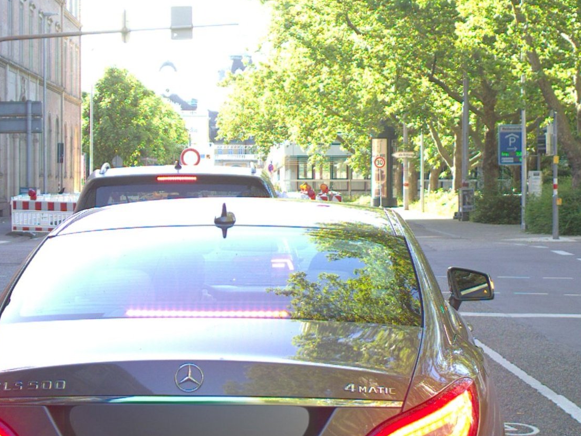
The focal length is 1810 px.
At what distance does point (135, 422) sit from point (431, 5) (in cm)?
6095

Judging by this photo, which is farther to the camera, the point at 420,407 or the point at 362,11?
the point at 362,11

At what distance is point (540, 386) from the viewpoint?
13617 millimetres

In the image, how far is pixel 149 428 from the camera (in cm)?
503

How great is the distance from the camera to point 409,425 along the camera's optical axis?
503 centimetres

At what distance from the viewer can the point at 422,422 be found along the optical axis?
5.03 meters

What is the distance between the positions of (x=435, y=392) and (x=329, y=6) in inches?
2628

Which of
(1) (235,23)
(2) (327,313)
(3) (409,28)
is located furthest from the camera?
(3) (409,28)

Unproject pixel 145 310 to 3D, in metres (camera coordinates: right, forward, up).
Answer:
(-0.46, 5.78, -0.29)

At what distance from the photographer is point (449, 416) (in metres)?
5.04

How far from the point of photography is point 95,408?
500cm

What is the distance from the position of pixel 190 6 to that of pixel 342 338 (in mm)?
43344

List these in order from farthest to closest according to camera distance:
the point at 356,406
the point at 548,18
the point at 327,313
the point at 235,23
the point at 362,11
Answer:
the point at 362,11 > the point at 548,18 > the point at 235,23 > the point at 327,313 > the point at 356,406

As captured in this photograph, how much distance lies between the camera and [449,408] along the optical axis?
16.7 ft

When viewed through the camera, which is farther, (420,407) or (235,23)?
(235,23)

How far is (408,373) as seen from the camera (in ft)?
16.7

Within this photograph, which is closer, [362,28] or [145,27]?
[145,27]

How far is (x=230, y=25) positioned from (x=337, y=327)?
4278 cm

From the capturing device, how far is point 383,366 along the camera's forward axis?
512cm

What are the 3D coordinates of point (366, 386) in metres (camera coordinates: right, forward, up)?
(0.21, 5.01, -0.46)

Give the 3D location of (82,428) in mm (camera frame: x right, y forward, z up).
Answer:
(-581, 5052, -584)

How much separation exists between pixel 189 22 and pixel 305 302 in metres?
42.5

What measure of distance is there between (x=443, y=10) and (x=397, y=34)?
2337 millimetres
